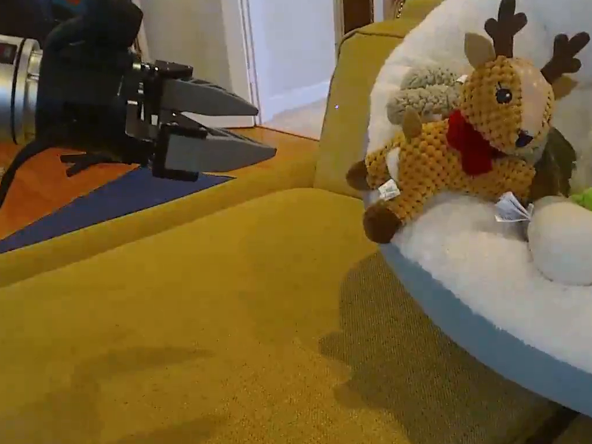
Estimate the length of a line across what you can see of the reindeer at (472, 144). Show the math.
Real size ≈ 20.6 cm
Edge pixels: (387, 242), (568, 35)
Size in the image = √((568 - 387)² + (242 - 35)²) = 275 px
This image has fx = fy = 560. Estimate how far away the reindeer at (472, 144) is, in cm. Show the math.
Depth = focal length · real size / size in the image = 560 · 20.6 / 275 = 41.9 cm
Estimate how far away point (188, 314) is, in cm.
59.1
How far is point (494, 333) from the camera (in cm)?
37.8
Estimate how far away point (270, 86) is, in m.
3.632
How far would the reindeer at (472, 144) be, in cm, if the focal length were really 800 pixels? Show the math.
Depth = focal length · real size / size in the image = 800 · 20.6 / 275 = 59.9 cm
